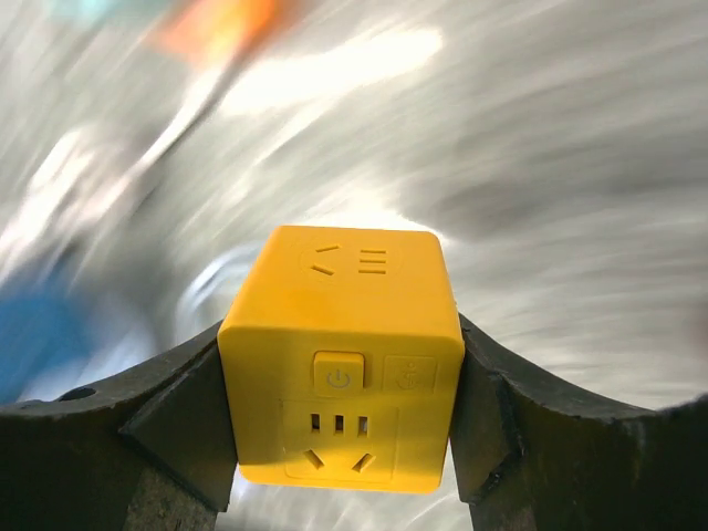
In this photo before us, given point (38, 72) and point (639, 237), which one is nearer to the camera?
point (639, 237)

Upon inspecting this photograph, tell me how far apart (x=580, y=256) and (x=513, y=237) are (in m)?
0.031

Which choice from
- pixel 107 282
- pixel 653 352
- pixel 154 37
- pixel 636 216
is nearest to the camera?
pixel 636 216

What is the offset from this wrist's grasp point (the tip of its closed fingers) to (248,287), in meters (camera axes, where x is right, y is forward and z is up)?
(-0.025, -0.034, 0.012)

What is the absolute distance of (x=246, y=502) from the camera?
0.398 m

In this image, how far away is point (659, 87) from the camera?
0.168 m

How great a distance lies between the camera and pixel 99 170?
287 millimetres

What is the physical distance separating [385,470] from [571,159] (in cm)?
15.0

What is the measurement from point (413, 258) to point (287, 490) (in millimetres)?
317

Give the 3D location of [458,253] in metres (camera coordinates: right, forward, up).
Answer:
(0.050, 0.225, 0.005)

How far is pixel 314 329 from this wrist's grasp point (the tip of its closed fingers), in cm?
5.1

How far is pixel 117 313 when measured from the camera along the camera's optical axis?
34.4 centimetres

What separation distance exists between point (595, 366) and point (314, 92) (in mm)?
201

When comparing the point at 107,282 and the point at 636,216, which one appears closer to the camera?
the point at 636,216

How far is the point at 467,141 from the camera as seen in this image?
20.1 centimetres

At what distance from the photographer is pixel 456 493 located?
299mm

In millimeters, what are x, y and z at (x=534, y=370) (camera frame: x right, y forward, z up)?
(36, 91, -22)

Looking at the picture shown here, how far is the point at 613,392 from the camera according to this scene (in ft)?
0.747

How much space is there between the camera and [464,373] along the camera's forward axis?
0.107 meters

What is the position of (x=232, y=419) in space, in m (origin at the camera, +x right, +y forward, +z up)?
(-0.035, 0.116, -0.042)

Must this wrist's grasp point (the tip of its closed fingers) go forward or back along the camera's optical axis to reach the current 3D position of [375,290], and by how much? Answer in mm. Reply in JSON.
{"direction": "back", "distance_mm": 36}

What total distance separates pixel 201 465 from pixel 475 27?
0.187 meters

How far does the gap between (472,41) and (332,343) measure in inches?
5.90

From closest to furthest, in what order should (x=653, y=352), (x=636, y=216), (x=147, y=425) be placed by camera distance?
(x=147, y=425) → (x=636, y=216) → (x=653, y=352)

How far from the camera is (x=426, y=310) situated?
0.107 meters

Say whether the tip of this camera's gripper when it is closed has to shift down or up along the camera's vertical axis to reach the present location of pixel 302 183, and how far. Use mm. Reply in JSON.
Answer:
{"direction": "up", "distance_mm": 63}

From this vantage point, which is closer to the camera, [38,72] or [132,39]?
[132,39]
